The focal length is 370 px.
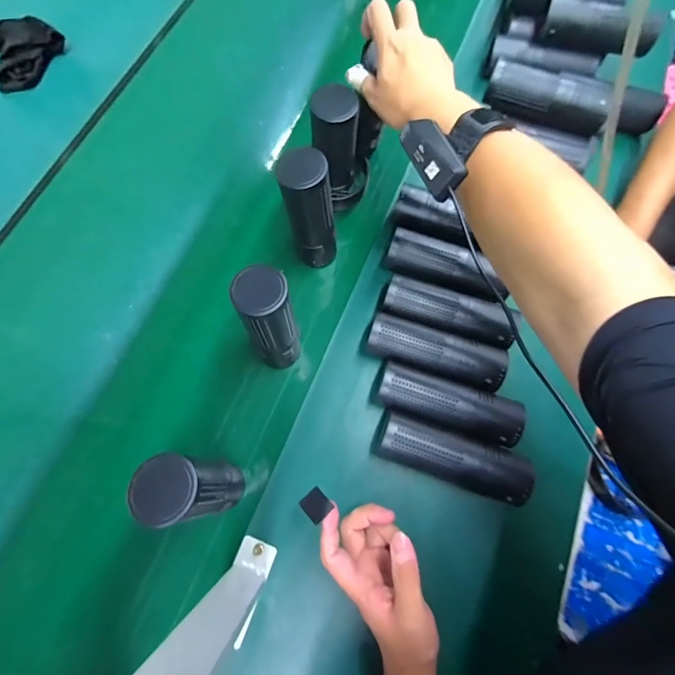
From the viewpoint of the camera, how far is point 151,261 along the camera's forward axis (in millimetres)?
539

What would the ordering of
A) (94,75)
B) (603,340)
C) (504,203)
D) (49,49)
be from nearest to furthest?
(603,340)
(504,203)
(49,49)
(94,75)

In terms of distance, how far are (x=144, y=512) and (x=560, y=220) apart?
0.368 m

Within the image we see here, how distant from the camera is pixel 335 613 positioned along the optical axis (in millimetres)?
402

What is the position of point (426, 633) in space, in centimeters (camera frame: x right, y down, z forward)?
(7.4, 24.7, 30.7)

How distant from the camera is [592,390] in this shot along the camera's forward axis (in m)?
0.237

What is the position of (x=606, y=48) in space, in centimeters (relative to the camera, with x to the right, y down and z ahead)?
(41.5, -44.6, 56.8)

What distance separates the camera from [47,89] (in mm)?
655

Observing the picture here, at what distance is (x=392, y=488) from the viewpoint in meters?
0.426

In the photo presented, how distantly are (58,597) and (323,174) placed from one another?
600mm

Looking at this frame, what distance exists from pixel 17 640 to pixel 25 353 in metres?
0.337

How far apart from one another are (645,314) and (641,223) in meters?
0.397

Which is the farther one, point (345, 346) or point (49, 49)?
point (49, 49)

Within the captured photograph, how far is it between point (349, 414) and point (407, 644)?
0.221 m

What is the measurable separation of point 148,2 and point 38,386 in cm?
76.6

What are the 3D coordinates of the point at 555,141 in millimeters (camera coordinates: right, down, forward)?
(292, -262, 494)

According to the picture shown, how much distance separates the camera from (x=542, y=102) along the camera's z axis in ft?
1.649

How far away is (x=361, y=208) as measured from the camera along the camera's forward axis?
0.581 meters

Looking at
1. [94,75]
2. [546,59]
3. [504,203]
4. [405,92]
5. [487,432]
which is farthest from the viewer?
[94,75]

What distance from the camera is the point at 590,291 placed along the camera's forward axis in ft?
0.769

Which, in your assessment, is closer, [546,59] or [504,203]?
[504,203]

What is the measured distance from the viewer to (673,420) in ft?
0.650

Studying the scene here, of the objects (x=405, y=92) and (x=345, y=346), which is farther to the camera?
(x=345, y=346)
